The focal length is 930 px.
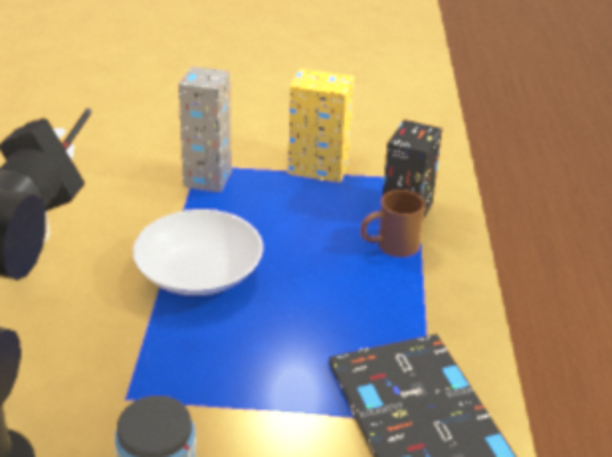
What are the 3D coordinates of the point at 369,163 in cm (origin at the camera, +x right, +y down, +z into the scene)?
(11.6, -12.0, 169.1)

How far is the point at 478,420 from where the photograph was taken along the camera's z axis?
3.914 ft

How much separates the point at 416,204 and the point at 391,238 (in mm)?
71

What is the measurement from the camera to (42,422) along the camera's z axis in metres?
1.18

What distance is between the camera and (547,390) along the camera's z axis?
2175 mm

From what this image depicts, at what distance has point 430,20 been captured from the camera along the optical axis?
2.21 meters

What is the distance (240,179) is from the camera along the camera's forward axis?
1.64 m

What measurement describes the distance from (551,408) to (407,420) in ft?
3.43

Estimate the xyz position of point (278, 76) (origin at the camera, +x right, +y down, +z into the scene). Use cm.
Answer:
(-5.9, -32.6, 195.6)

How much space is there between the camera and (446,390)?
1231 millimetres

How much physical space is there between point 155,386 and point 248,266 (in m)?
0.26

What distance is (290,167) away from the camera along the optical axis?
1642mm

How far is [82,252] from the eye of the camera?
57.34 inches
